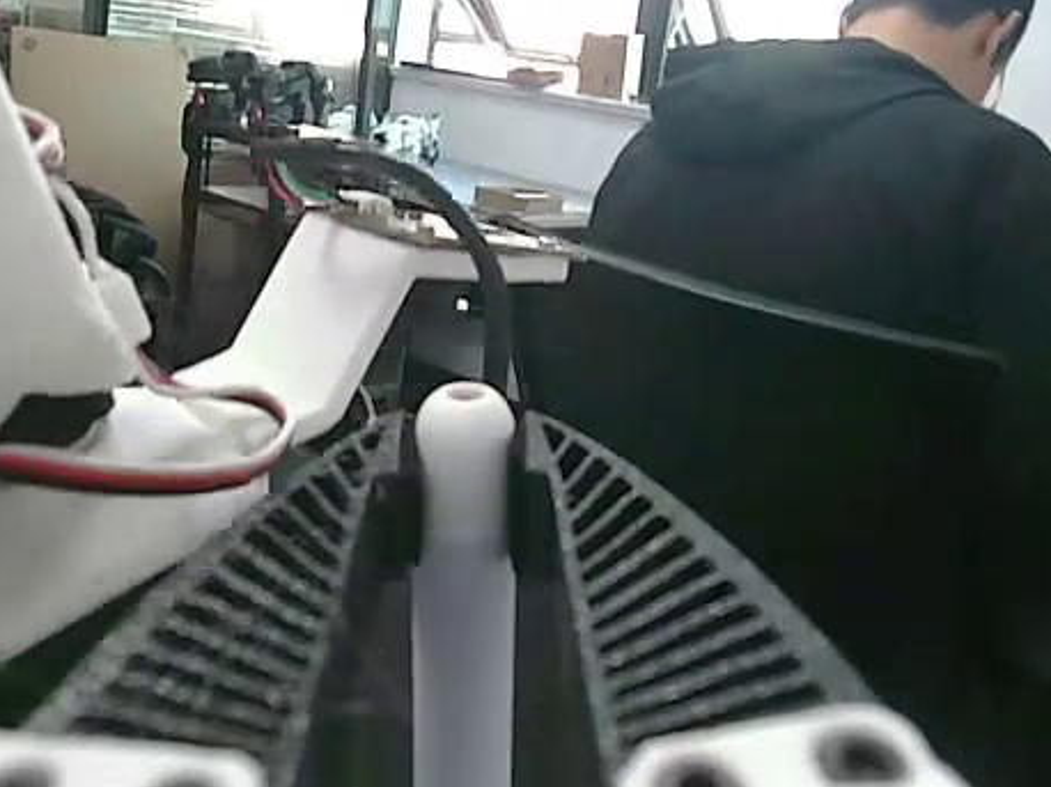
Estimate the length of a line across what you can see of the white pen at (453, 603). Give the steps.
Physical size ≈ 1.3 cm
Endpoints: (411, 603), (515, 603)
Size in the image = 515 − 411 = 104 px
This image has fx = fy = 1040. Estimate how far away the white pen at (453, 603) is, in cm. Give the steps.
Distance from the camera = focal length × physical size ÷ size in the image = 1040 × 1.3 ÷ 104 = 13.0 cm
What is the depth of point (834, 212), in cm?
67.0
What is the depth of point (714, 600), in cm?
9.4
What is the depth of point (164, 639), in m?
0.088
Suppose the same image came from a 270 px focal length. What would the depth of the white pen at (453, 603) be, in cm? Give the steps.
Distance from the camera = focal length × physical size ÷ size in the image = 270 × 1.3 ÷ 104 = 3.4 cm
